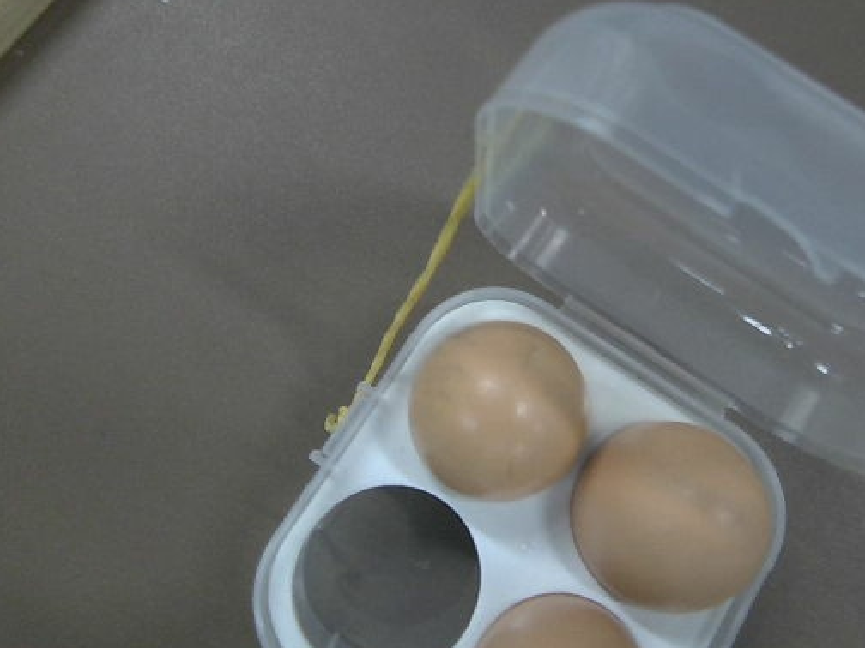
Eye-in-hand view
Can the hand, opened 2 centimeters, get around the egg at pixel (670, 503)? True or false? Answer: false
